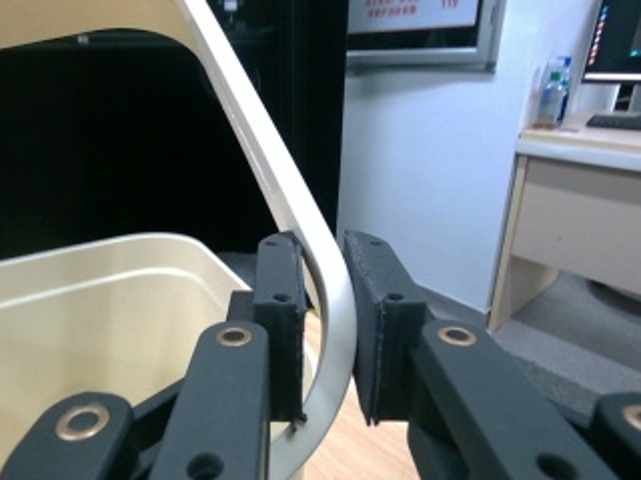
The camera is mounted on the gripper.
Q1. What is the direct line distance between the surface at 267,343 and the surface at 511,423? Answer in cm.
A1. Roughly 3.5 cm

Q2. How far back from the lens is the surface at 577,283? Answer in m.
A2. Roughly 1.967 m

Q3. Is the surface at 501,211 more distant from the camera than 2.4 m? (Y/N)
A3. N

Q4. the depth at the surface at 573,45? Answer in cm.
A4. Roughly 144.8 cm

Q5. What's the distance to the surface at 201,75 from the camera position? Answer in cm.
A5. Roughly 144.4 cm

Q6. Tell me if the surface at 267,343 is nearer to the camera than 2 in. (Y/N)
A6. N

